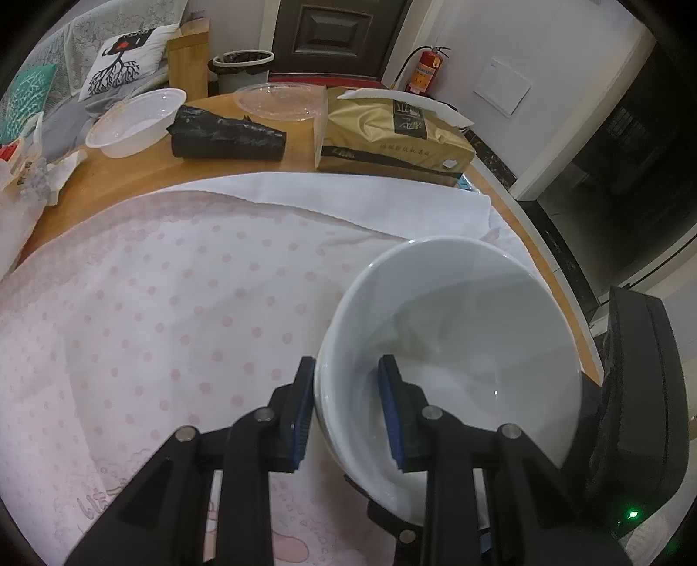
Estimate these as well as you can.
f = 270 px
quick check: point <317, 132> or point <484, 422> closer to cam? Point <484, 422>
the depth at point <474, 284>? Around 0.129m
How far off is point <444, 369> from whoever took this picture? Around 0.145m
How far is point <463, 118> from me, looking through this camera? Around 0.216m
